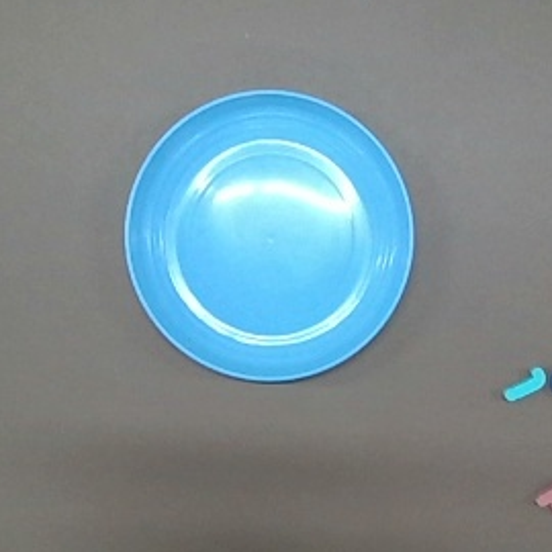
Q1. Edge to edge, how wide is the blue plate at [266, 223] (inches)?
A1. 7.8 inches

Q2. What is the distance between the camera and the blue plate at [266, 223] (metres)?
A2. 0.558 metres

